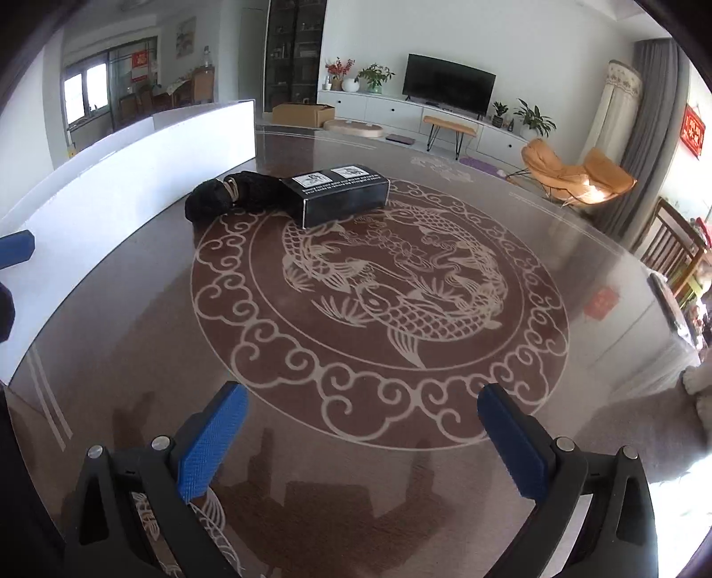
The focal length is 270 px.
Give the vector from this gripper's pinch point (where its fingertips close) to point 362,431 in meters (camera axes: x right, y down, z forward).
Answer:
(0.000, 0.031, 0.007)

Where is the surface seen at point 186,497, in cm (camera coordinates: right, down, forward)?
(-4.8, 5.3, 4.9)

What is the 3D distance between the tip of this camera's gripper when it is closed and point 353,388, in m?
0.03

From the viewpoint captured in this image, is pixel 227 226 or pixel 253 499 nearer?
pixel 253 499

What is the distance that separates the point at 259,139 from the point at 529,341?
0.57 m

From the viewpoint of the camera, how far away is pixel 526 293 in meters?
0.23

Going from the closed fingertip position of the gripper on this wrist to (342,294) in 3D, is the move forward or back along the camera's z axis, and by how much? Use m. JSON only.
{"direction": "forward", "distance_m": 0.070}

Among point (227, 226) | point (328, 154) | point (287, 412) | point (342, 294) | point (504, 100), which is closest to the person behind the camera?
point (287, 412)

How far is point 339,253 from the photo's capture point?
0.23m

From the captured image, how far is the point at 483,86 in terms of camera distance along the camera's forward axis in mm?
1802

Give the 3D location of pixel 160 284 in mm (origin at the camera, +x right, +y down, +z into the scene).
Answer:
(-168, -17, 185)

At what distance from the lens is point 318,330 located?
0.579ft

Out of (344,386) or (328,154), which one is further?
(328,154)

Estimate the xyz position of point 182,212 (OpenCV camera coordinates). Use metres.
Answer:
(-0.210, -0.109, 0.259)

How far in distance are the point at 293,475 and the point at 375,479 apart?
0.04 metres

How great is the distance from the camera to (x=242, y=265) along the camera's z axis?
20.8cm

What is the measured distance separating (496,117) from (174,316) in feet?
9.80

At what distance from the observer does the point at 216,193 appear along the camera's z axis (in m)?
0.22

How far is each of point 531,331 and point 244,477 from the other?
228 millimetres

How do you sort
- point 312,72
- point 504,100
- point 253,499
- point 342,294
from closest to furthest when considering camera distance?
point 253,499 → point 342,294 → point 504,100 → point 312,72

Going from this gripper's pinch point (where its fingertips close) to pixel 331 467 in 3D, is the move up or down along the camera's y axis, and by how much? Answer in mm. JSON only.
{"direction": "down", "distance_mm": 46}

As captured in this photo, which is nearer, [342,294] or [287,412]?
[287,412]

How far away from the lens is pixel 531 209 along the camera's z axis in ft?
1.23

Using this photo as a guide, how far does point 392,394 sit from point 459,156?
8.801 ft

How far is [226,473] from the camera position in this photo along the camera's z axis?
0.358 ft

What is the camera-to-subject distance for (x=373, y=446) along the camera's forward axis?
0.13 meters

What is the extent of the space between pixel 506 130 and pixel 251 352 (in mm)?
2952
